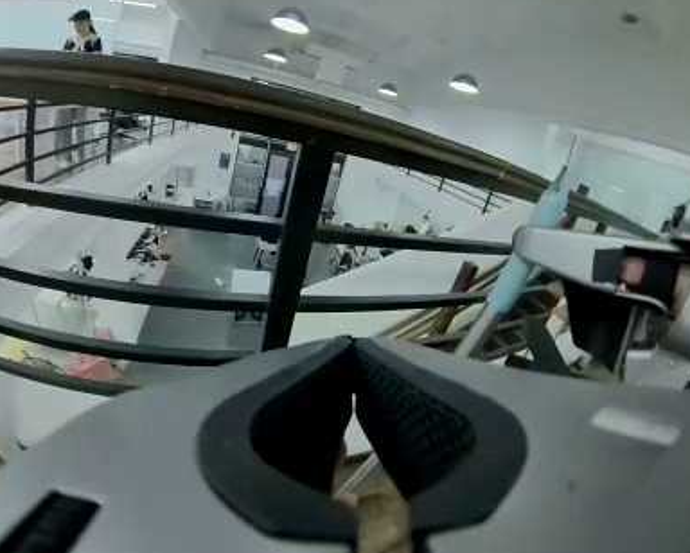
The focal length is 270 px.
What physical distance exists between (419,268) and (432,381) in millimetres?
2859

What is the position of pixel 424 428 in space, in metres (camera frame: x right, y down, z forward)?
(0.024, 0.047, 0.081)

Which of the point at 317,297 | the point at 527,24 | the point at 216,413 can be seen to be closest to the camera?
the point at 216,413

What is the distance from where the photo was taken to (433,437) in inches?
3.04

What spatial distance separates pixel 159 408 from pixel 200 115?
0.40 meters

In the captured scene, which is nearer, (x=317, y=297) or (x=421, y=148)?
(x=421, y=148)

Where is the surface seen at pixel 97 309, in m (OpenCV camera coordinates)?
(-3.246, 0.630, 2.969)

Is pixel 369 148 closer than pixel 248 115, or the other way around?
pixel 248 115

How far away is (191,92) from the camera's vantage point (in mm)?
286

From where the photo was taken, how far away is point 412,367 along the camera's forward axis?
0.09 meters

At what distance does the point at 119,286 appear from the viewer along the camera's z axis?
1.475 feet

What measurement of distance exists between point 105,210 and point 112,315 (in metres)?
3.93

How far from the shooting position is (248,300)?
0.56 meters

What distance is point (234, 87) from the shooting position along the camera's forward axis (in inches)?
11.91

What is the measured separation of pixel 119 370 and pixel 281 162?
5.44m

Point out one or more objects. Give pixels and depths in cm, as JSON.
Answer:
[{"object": "curved dark railing", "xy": [304, 196], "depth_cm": 44.6}]

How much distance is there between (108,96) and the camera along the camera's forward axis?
0.25 metres

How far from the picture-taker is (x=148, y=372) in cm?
342.7
